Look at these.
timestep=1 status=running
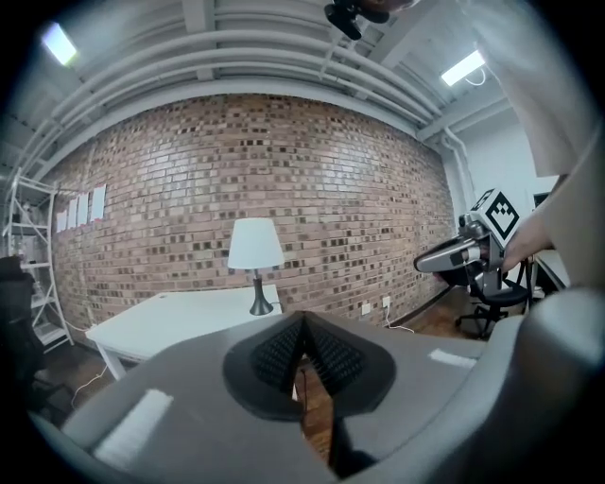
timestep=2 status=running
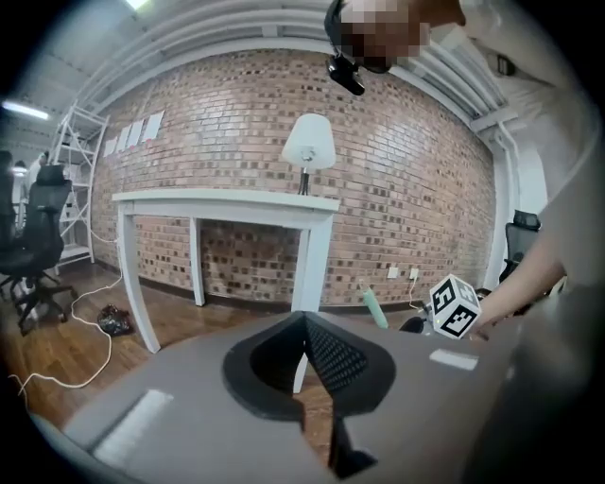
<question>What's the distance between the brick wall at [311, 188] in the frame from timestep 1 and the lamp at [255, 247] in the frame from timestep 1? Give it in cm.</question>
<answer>My estimate is 72.2 centimetres.</answer>
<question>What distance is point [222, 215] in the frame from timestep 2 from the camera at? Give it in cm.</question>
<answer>It's 33.3 centimetres away.</answer>
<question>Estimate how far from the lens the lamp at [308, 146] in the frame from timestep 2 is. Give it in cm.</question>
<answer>It's roughly 42.0 centimetres from the lens.</answer>
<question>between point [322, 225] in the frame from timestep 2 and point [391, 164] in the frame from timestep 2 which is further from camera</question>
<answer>That would be point [391, 164] in the frame from timestep 2.</answer>
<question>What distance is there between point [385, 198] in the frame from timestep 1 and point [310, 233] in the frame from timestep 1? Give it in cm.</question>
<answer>About 84.0 centimetres apart.</answer>
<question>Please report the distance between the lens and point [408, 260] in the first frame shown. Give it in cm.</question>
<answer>Its depth is about 127.2 centimetres.</answer>
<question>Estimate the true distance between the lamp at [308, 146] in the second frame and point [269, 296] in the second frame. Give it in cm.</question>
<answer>Just about 95.7 centimetres.</answer>
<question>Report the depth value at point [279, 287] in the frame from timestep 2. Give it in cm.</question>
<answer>It's roughly 98.7 centimetres from the lens.</answer>
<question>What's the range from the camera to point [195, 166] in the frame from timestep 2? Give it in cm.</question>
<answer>82.6 centimetres.</answer>
